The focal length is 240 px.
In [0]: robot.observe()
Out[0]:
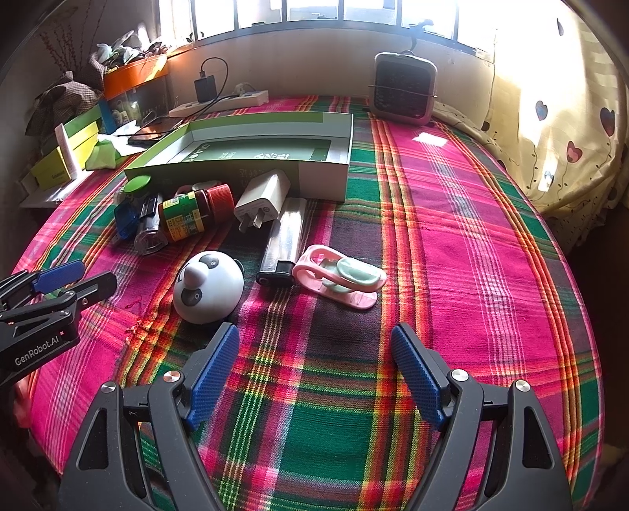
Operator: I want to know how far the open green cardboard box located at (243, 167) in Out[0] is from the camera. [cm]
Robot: about 18.1 centimeters
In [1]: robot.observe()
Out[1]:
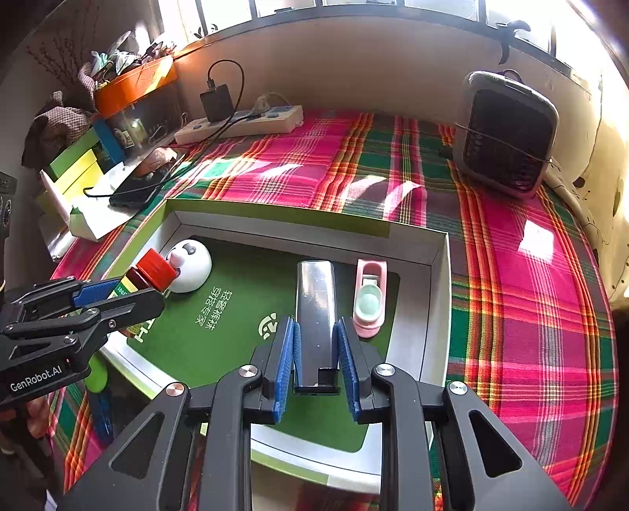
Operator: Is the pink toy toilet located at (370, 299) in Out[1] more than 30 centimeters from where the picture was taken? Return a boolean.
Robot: false
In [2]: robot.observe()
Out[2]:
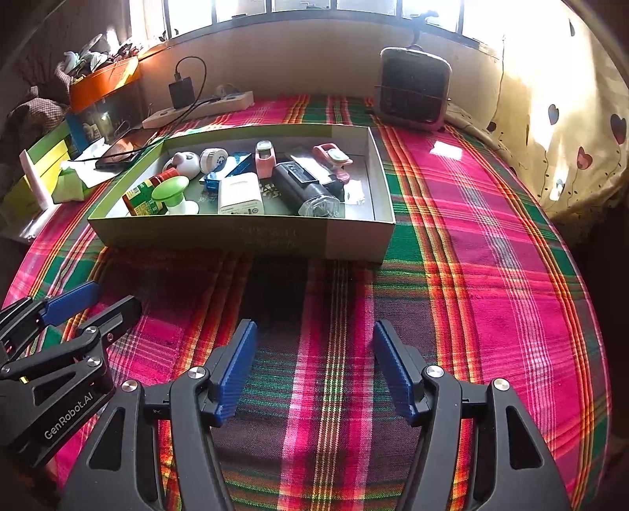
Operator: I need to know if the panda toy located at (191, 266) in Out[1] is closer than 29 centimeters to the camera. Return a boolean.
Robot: true
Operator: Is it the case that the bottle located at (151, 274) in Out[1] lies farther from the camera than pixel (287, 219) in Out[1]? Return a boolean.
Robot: false
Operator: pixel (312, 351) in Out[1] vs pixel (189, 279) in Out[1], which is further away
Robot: pixel (189, 279) in Out[1]
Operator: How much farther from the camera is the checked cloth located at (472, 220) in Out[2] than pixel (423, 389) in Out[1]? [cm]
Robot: 11.1 centimeters
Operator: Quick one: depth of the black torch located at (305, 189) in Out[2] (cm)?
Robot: about 16.5 centimeters
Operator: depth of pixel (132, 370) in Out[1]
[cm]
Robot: about 13.0 centimeters
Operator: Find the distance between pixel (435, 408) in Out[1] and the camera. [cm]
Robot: about 6.2 centimeters
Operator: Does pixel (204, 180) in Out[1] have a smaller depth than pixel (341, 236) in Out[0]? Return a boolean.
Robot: false
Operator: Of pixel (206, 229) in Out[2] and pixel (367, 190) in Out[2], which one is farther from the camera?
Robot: pixel (367, 190) in Out[2]
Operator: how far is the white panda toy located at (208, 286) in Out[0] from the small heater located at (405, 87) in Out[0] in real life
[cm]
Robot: about 41.9 centimeters
